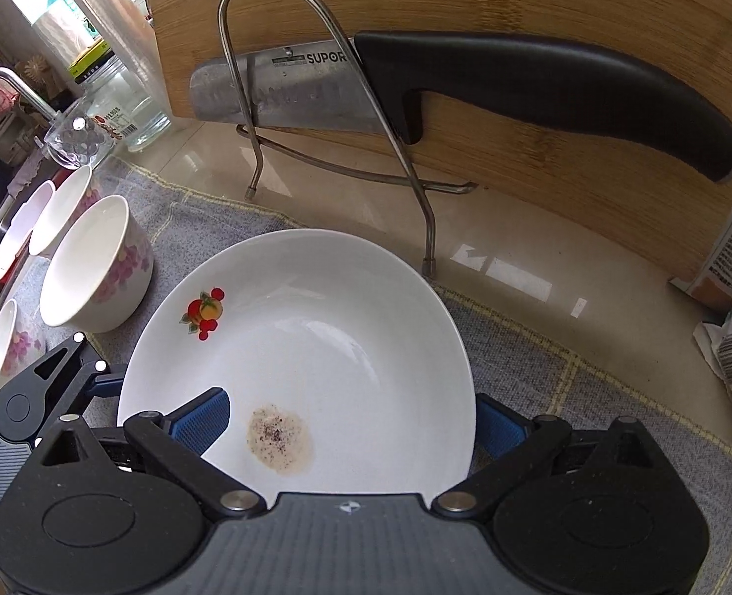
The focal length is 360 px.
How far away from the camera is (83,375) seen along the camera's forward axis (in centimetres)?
16.0

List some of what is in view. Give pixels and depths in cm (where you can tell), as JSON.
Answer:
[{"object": "knife", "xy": [411, 86], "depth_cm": 11.2}, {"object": "glass jar", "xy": [114, 101]}, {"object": "bamboo cutting board", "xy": [560, 3]}, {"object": "wire stand", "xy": [312, 68]}]

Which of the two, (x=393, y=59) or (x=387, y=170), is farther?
(x=387, y=170)

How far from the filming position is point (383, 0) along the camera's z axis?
0.347 feet

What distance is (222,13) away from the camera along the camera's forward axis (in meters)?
0.116

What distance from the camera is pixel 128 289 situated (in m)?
0.207

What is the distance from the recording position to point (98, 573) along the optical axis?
0.029m

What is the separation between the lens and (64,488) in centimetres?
4.3

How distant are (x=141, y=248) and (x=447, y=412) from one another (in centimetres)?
21.6

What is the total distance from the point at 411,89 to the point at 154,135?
0.384 m

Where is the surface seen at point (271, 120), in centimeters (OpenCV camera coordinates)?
(-5.1, -9.8, 18.2)

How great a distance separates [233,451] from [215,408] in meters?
0.062

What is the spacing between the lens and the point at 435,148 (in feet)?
0.453

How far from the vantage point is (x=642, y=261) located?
0.154 metres

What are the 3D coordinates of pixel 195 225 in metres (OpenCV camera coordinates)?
(-0.128, -0.055, 0.253)

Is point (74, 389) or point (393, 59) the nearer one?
point (393, 59)

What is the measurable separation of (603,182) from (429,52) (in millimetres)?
71

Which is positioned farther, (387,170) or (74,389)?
(387,170)
